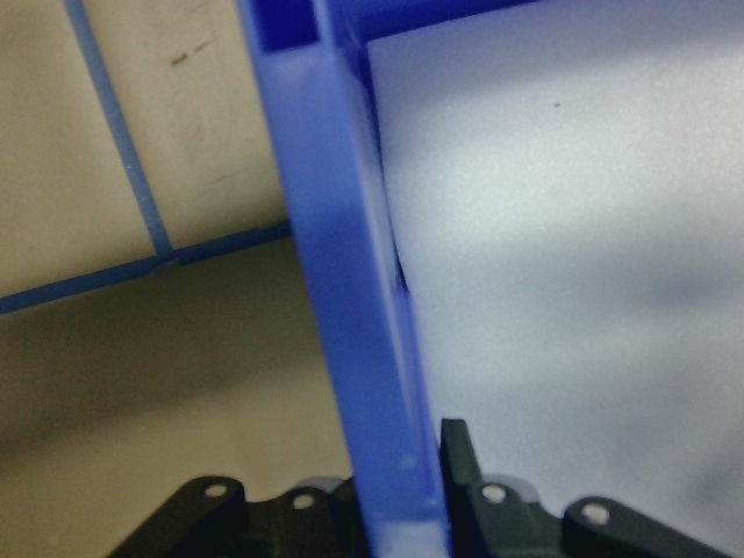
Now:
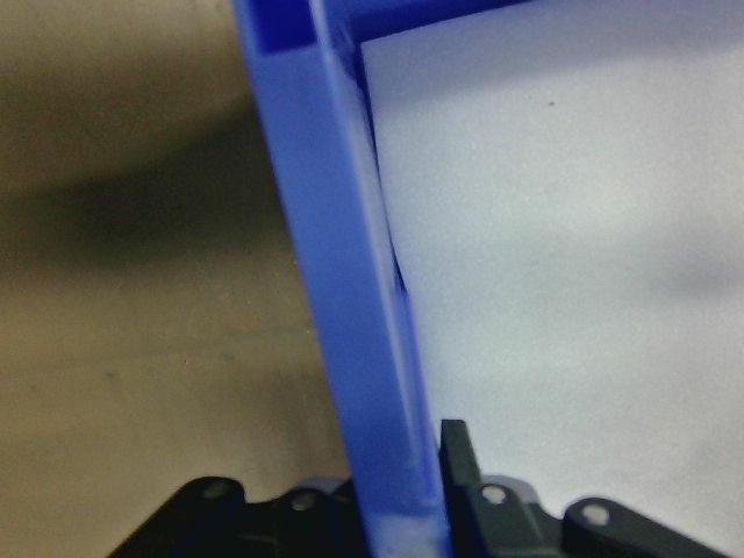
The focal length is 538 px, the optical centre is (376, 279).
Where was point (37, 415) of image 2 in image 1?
out of view
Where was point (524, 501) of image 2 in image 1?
on the gripper
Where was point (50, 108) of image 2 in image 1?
hidden
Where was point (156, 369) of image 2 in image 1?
hidden
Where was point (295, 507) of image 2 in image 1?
on the gripper
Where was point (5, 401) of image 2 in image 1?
out of view
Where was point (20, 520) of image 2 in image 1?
out of view
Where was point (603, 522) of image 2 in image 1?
on the gripper
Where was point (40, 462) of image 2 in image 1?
out of view
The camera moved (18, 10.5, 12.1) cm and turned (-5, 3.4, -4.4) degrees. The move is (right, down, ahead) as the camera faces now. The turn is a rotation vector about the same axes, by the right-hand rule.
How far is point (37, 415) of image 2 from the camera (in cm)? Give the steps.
Same point in image 1: out of view, so can't triangulate
Estimated depth ≈ 26.3 cm
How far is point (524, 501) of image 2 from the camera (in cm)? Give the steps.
Same point in image 1: it moves with the camera, so can't triangulate
Estimated depth ≈ 11.6 cm
